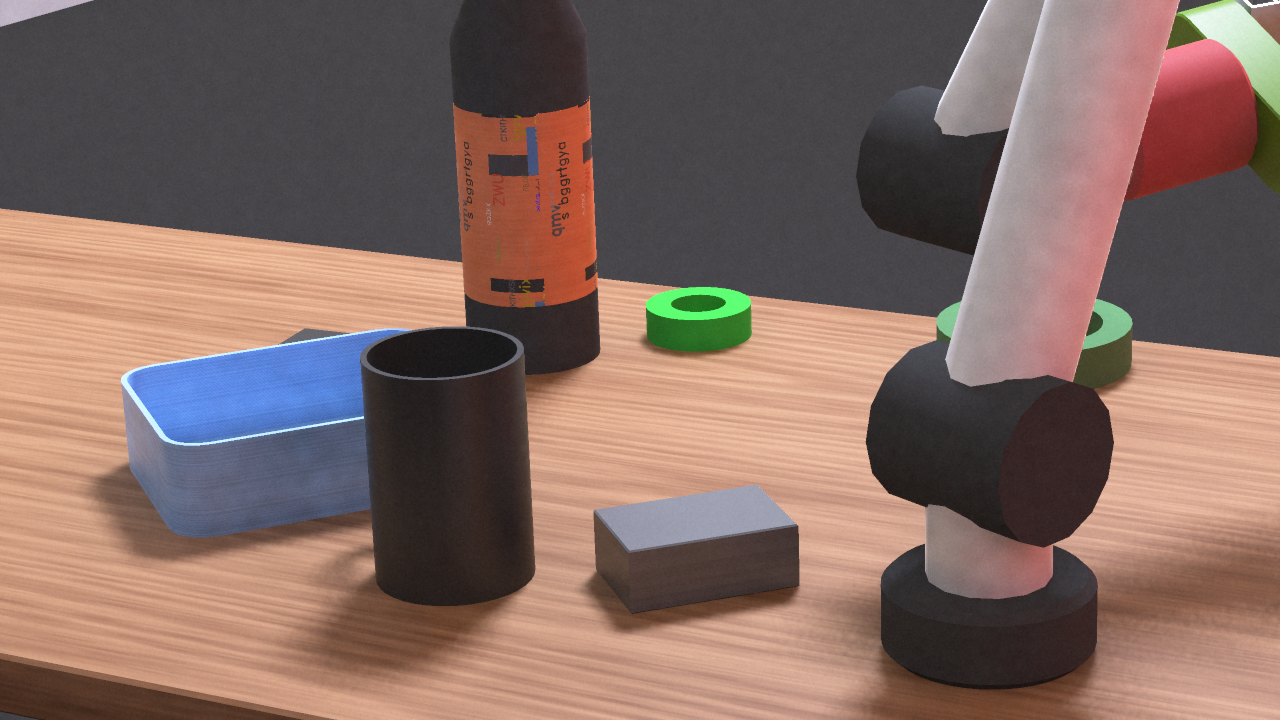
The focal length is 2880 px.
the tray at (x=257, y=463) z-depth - 1.4 meters
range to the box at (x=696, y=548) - 1.3 meters
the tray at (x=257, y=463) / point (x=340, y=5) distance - 4.5 meters
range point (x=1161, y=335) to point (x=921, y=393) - 2.6 meters
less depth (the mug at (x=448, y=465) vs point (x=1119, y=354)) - the mug at (x=448, y=465)
